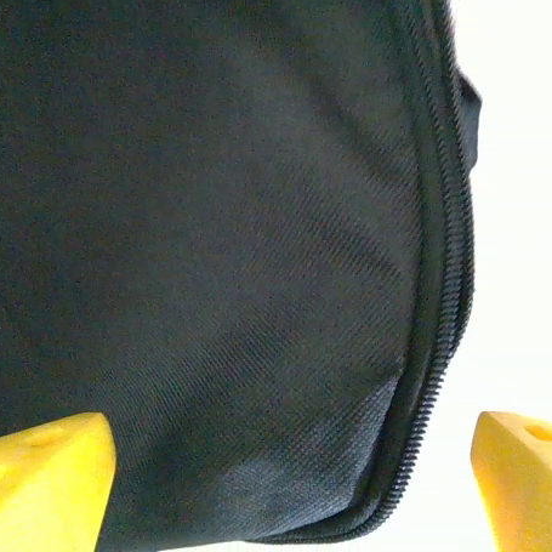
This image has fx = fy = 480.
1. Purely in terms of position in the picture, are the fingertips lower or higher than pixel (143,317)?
lower
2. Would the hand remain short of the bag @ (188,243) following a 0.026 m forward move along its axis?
yes
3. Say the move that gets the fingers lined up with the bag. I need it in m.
left 0.027 m; up 0.022 m
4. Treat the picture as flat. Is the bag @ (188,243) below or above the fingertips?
above
